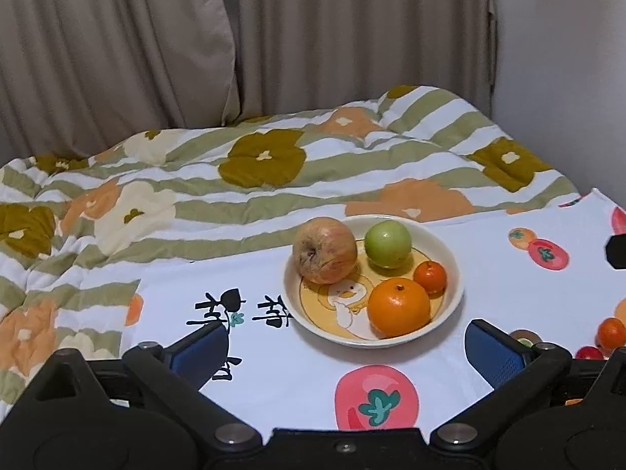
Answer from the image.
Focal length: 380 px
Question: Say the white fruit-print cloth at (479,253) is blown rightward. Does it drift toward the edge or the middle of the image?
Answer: The edge.

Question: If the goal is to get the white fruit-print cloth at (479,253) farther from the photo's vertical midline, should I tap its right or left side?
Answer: Left.

